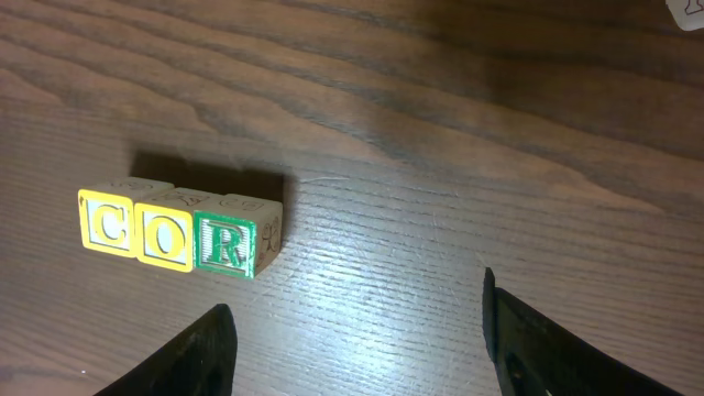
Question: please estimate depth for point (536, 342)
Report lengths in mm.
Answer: 68 mm

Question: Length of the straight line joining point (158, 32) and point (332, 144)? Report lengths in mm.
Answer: 100 mm

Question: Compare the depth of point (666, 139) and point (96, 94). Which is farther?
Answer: point (96, 94)

